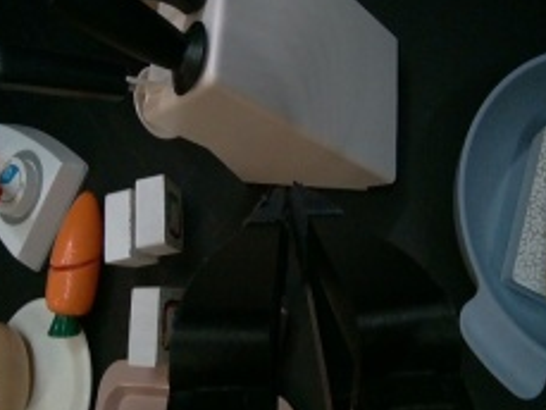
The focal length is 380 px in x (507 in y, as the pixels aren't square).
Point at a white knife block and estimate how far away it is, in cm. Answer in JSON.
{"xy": [299, 82], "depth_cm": 19.3}
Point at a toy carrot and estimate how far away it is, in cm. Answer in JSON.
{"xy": [75, 263], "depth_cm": 29.7}
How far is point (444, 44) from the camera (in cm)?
27.5
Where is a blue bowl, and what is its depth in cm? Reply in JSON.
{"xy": [520, 339], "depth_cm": 18.4}
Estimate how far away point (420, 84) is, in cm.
27.4
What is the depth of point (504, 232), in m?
0.234
